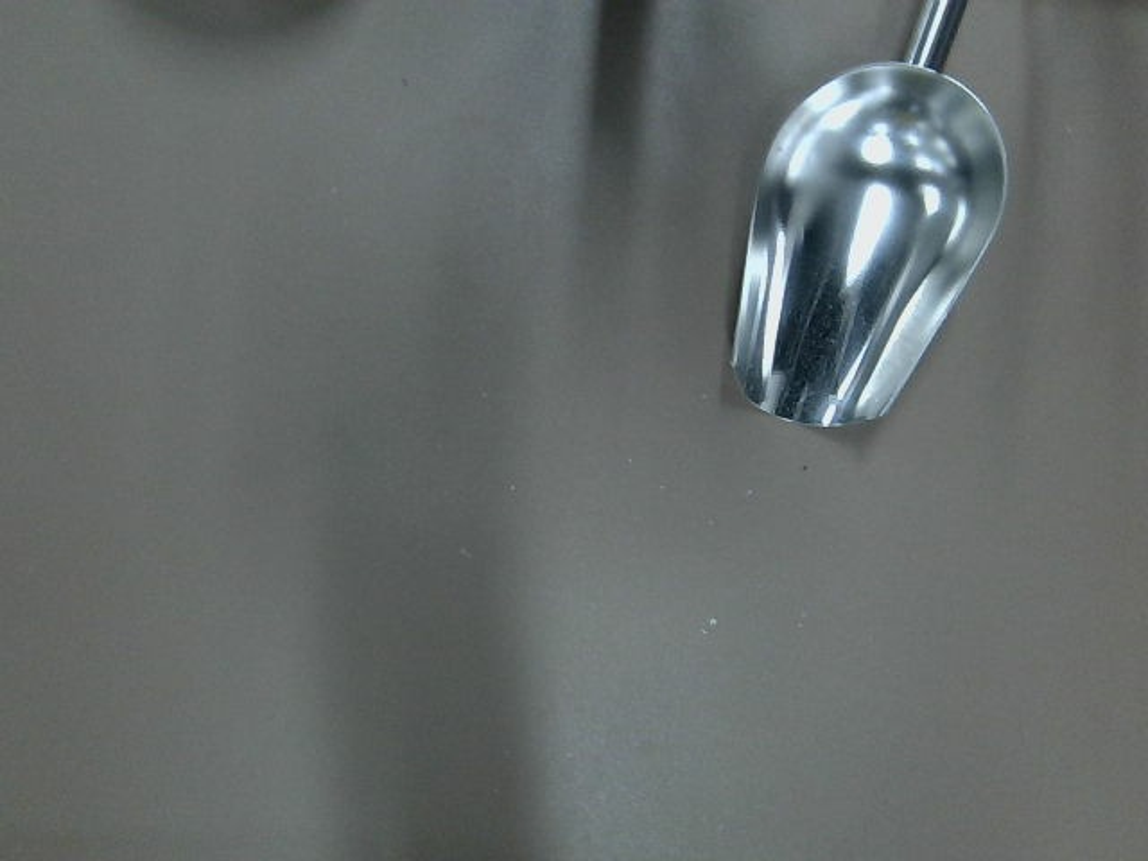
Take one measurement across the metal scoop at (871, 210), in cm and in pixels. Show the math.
Real span ≈ 14.9 cm
Opposite edges: (763, 407), (945, 76)
Span in pixels = √((945 - 763)² + (407 - 76)²) = 378 px
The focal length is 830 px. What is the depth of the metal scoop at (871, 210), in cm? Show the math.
Distance = focal length · real span / span in pixels = 830 · 14.9 / 378 = 32.7 cm
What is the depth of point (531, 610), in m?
0.37
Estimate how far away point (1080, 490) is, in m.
0.37
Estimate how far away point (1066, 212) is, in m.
0.37
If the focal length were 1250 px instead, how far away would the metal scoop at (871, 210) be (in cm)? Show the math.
Distance = focal length · real span / span in pixels = 1250 · 14.9 / 378 = 49.3 cm
